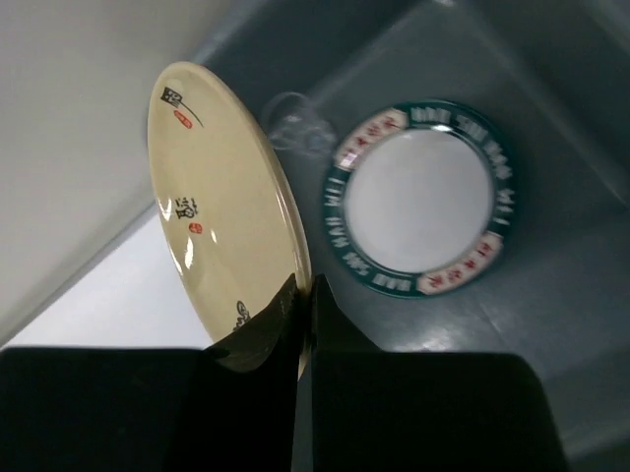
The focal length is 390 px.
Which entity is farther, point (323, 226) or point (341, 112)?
point (341, 112)

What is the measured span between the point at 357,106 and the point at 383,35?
3.26 inches

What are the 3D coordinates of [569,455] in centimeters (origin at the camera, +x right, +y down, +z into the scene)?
(20.3, 18.4, 31.6)

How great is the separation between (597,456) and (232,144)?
36.6cm

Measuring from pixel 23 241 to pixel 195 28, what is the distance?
415mm

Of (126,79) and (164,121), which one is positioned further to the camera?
(126,79)

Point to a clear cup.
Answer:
[293, 124]

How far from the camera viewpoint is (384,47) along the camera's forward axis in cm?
44.0

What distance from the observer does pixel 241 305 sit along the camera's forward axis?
211 millimetres

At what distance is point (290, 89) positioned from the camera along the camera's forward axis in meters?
0.46

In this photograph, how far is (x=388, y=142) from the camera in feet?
1.35

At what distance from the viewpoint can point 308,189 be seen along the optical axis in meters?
0.47

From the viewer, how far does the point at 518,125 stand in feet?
1.21

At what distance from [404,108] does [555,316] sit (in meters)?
0.24

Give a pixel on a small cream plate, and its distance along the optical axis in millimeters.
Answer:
[219,197], 200 millimeters

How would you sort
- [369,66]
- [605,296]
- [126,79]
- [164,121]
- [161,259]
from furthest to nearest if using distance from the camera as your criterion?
[161,259], [369,66], [126,79], [605,296], [164,121]

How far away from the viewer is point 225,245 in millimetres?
208

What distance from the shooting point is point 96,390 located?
32mm

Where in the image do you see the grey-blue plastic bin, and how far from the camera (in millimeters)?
(561,295), 338 millimeters

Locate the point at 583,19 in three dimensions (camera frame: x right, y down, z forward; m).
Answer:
(0.163, -0.134, 0.240)
